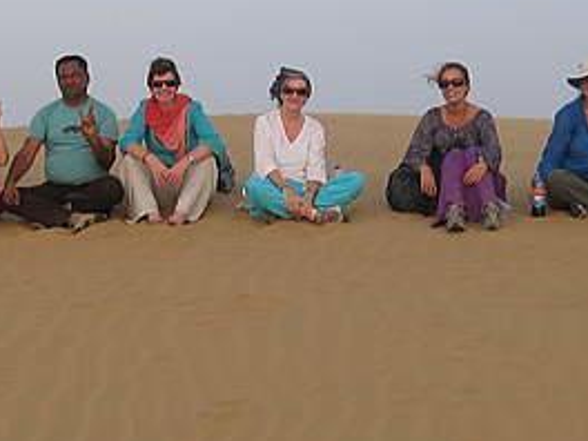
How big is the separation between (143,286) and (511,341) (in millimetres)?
2464

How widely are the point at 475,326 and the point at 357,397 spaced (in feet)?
4.15

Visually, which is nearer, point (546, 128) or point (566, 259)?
point (566, 259)

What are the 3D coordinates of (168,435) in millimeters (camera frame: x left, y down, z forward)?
(552, 944, 5717)

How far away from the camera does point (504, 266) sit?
839cm

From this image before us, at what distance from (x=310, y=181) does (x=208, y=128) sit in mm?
888

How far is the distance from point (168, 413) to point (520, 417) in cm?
160

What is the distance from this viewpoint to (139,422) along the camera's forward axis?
5898 millimetres

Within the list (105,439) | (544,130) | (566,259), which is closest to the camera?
(105,439)

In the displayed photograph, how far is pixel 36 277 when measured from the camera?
8.46m

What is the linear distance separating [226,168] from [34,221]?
1572mm

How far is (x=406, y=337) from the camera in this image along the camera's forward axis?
6943 mm

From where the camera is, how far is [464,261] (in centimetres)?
855

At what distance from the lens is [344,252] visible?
350 inches

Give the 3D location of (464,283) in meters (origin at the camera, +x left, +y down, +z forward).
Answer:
(-1.05, 0.39, 7.99)

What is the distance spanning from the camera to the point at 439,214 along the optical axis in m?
9.64

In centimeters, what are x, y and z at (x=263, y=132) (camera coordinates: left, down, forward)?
(22, -66, 978)

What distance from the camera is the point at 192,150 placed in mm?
9952

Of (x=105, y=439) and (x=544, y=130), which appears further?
(x=544, y=130)

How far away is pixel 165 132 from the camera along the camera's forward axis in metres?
9.86

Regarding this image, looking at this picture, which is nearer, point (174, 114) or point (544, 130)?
point (174, 114)

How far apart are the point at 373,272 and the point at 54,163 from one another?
9.74 ft

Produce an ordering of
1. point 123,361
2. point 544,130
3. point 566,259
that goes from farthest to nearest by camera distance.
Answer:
point 544,130 → point 566,259 → point 123,361
